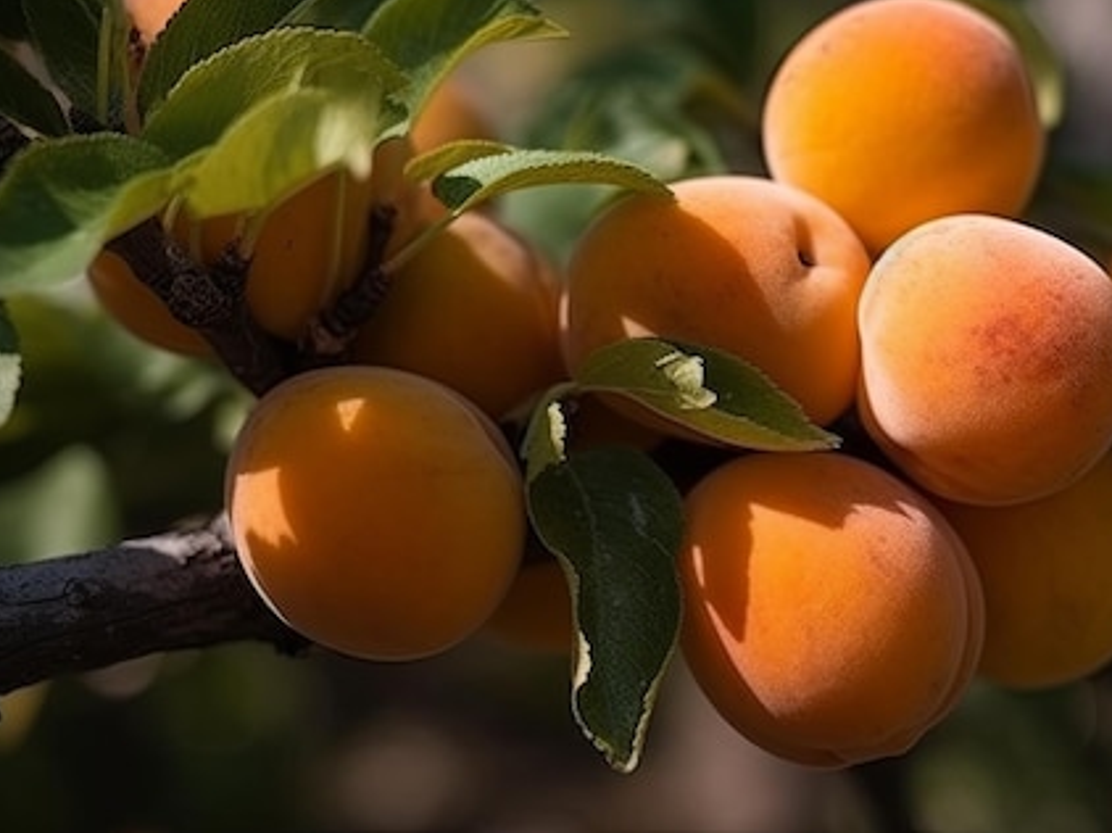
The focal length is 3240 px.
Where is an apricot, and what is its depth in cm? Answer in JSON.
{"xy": [826, 607], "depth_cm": 47.0}
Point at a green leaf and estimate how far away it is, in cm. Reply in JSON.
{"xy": [615, 586], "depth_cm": 47.0}
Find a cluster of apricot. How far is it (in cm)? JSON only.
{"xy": [865, 351], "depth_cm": 49.2}
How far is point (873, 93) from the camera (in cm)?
51.9
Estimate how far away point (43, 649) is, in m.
0.47
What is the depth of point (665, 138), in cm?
59.7
